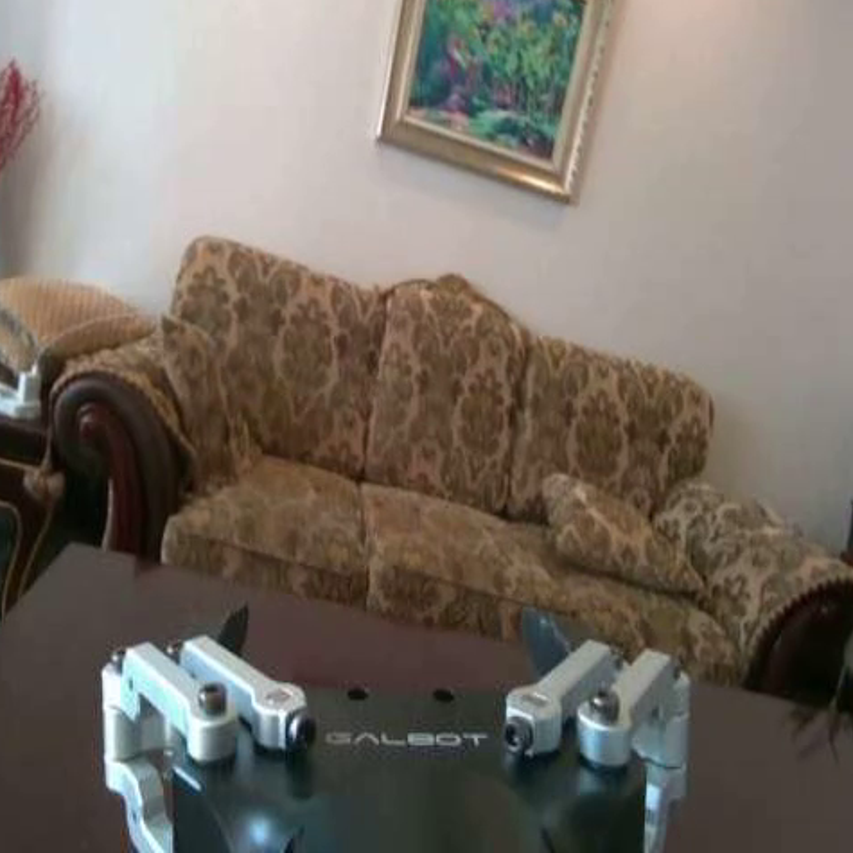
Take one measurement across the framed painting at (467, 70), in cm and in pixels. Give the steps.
Real size ~ 79.3 cm
Edges: (391, 55), (593, 97)
Apparent size = sqrt((593 - 391)**2 + (97 - 55)**2) = 206 px
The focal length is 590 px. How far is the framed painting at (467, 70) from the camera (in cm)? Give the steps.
Distance = focal length * real size / apparent size = 590 * 79.3 / 206 = 227.1 cm
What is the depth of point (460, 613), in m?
1.52
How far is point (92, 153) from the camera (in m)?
2.21
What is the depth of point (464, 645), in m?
1.11
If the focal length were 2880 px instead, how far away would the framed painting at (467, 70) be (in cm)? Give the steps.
Distance = focal length * real size / apparent size = 2880 * 79.3 / 206 = 1108.7 cm
